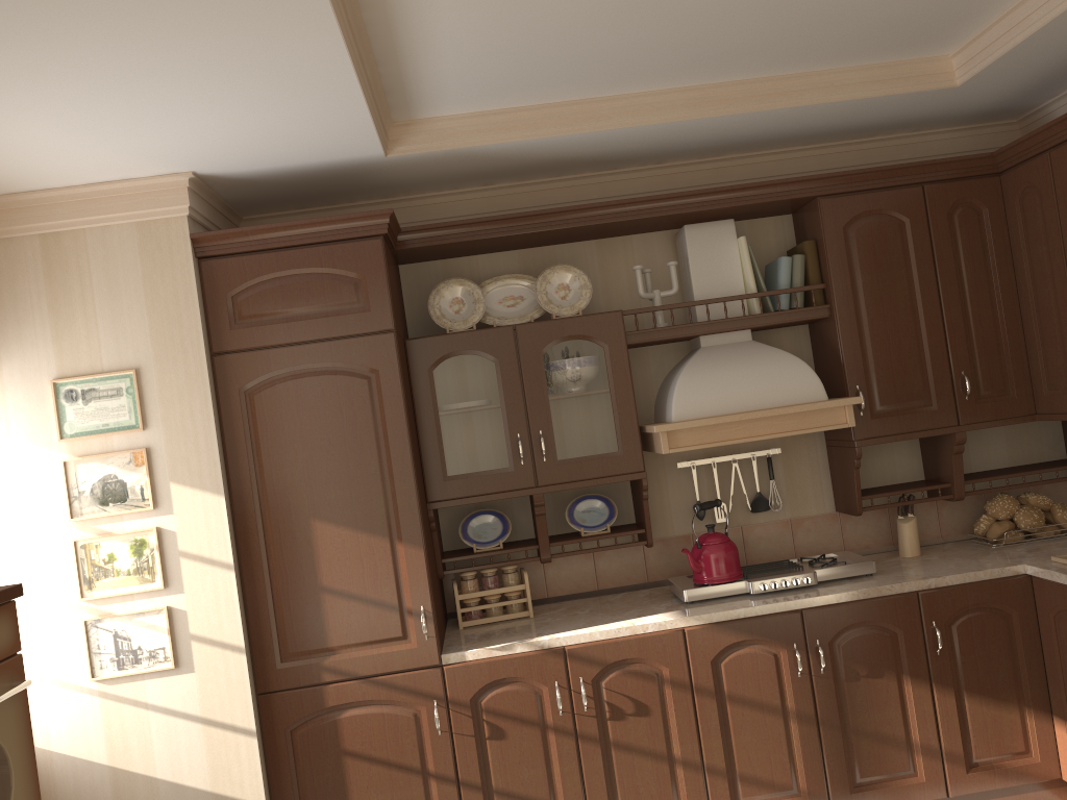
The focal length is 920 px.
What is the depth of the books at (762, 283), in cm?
362.1
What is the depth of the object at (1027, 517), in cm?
352.8
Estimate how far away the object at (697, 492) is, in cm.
366.6
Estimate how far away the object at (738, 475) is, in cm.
367.7
